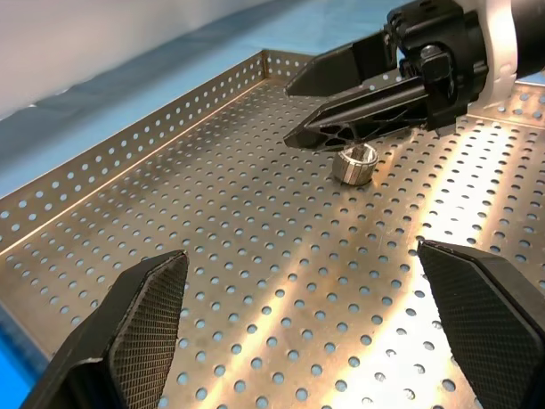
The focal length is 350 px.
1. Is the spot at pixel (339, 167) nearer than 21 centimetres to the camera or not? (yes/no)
no
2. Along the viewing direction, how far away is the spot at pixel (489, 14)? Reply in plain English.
The z-distance from the camera to the spot at pixel (489, 14) is 16.5 centimetres.
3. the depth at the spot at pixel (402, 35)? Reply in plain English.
Along the camera's viewing axis, the spot at pixel (402, 35) is 18.3 centimetres out.
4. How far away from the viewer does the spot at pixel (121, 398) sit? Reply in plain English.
Relative to the camera, the spot at pixel (121, 398) sits at a depth of 6.2 centimetres.
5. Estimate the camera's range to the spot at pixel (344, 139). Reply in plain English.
Seen from the camera, the spot at pixel (344, 139) lies at a depth of 22.1 centimetres.
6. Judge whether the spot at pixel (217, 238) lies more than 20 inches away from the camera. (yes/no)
no
